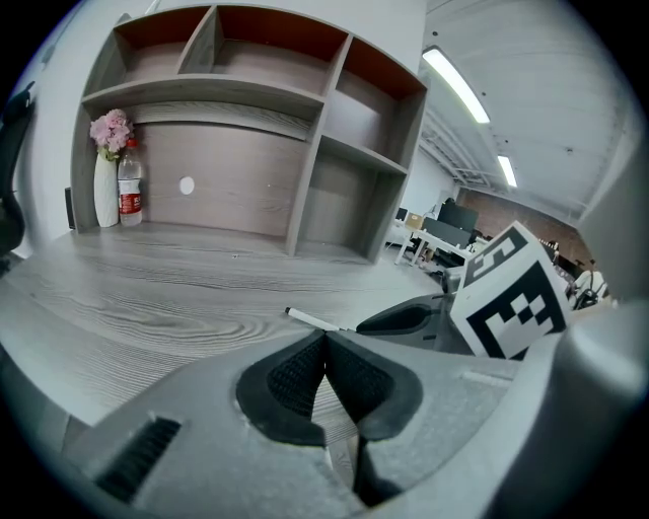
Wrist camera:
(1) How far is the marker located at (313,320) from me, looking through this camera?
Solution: 7.7 inches
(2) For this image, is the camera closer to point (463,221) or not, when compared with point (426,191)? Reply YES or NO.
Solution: YES
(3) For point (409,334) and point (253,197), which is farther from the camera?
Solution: point (253,197)
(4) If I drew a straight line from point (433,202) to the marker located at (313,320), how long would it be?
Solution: 208.7 inches
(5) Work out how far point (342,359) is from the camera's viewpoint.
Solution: 3.2 inches
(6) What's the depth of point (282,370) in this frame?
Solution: 2.4 inches
